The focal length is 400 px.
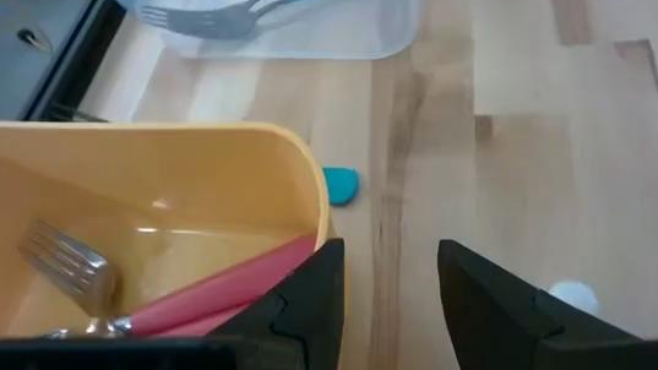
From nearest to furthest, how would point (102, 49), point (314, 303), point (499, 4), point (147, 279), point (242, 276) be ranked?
point (314, 303) → point (242, 276) → point (147, 279) → point (499, 4) → point (102, 49)

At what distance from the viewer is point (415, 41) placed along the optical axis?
0.764 ft

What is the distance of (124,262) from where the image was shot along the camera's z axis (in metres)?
0.214

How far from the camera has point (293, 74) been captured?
0.815 feet

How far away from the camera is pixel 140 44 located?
0.307 meters

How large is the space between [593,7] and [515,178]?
0.378ft

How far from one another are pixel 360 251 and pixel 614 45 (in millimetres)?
168

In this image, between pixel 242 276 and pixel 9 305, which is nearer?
pixel 242 276

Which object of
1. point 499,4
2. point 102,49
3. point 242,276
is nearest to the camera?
point 242,276

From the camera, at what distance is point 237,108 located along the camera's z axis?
24.8cm

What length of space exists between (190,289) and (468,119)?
15.7cm

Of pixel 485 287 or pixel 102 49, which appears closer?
pixel 485 287

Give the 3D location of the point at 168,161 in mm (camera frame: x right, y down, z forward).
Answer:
(-63, -9, 161)

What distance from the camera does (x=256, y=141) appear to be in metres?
0.137

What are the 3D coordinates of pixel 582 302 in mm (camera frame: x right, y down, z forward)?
(99, 46, 147)

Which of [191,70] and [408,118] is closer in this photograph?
[408,118]

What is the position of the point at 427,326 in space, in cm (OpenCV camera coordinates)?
(4.1, 5.9, 16.2)

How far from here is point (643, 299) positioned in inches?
5.61

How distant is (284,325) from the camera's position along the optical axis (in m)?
0.061

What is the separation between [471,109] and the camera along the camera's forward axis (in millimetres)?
201

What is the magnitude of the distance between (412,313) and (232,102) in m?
0.167

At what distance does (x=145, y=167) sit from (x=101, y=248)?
81 mm
